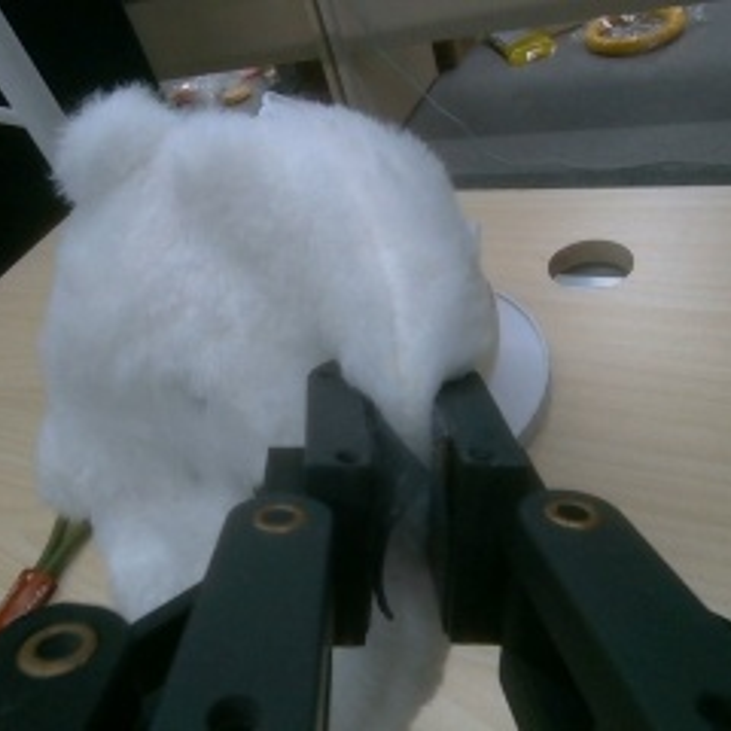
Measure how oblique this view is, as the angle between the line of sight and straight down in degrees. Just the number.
48
